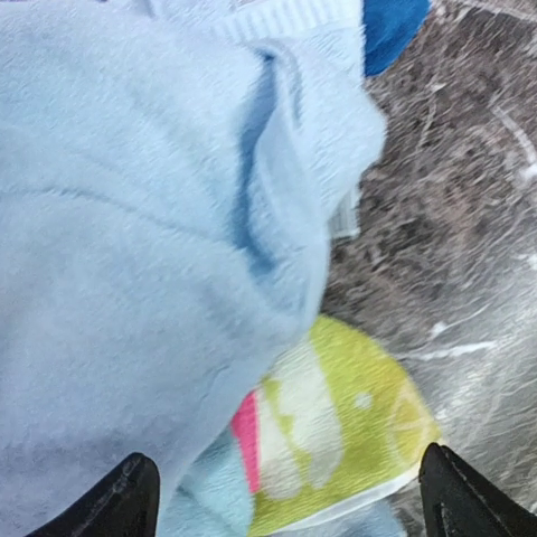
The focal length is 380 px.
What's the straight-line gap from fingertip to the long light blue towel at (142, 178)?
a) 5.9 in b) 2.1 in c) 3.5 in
c)
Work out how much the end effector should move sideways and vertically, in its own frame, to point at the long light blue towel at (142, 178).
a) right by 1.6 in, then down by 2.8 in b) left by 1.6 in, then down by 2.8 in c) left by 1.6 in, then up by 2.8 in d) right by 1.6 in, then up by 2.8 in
c)
